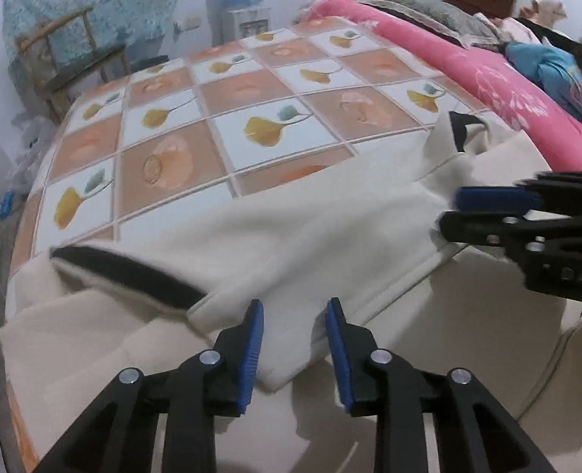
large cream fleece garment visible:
1.
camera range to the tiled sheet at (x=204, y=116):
0.252 m.
